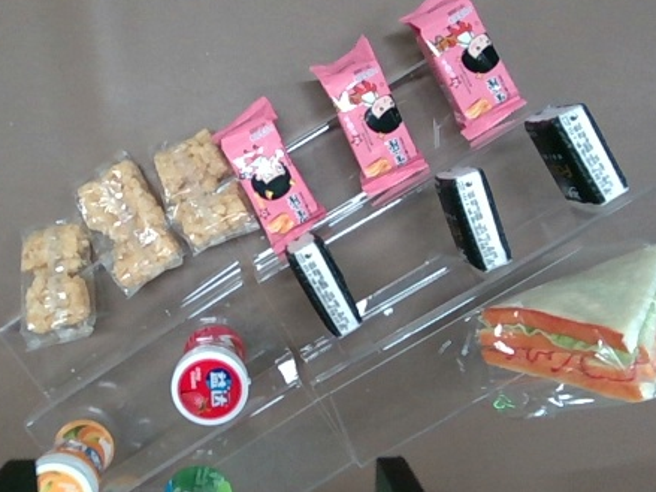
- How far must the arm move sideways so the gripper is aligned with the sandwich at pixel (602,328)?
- right by 20.9 centimetres
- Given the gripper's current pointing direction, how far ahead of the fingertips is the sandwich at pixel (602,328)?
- 16.9 centimetres
